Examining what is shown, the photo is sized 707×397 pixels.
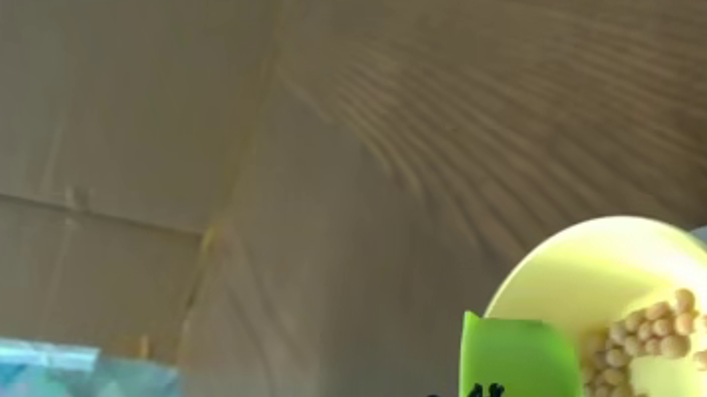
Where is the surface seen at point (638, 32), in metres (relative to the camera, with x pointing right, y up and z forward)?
(0.135, 0.079, 0.292)

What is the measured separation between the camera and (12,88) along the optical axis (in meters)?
0.805

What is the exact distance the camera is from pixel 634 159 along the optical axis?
10.86 inches

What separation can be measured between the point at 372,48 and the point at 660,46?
13.04 inches

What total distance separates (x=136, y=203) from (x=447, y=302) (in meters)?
0.616

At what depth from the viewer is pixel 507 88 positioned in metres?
0.379

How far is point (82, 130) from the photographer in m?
0.842

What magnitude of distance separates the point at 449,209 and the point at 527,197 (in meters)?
0.075

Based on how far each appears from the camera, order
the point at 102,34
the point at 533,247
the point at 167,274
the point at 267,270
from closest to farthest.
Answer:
1. the point at 533,247
2. the point at 267,270
3. the point at 102,34
4. the point at 167,274

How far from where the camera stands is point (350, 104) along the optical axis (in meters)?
0.596

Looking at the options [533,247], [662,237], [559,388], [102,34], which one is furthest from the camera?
[102,34]

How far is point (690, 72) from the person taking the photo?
259mm

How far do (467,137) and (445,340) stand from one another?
127mm

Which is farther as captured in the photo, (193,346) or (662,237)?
(193,346)

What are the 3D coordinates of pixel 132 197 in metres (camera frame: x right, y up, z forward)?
(-0.285, 0.000, 0.890)

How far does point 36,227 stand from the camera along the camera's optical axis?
2.859ft

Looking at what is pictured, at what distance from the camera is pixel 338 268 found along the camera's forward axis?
0.534 metres

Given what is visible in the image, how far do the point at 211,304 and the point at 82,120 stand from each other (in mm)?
275

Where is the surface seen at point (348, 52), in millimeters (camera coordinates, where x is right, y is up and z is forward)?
(-2, 140, 633)

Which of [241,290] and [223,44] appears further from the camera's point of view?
[223,44]

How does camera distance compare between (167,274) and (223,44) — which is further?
(167,274)

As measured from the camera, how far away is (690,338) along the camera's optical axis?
0.606ft

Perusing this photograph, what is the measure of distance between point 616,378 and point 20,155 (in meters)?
0.803
